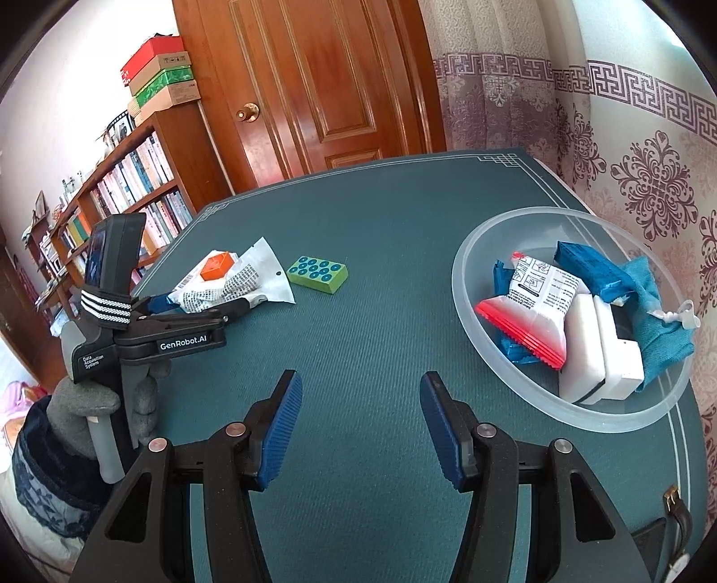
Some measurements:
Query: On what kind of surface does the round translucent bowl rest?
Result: It rests on a dark teal tabletop with pale decorative lines along its border.
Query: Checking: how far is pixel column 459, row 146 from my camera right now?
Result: 46.2 cm.
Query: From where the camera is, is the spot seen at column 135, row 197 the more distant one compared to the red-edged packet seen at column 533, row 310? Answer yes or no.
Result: Yes.
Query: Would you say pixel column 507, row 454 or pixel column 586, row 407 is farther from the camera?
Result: Pixel column 586, row 407.
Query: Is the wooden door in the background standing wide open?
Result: No, the wooden door is closed.
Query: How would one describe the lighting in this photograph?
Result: Bright and fairly even.
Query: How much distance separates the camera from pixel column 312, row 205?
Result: 42.3 cm.
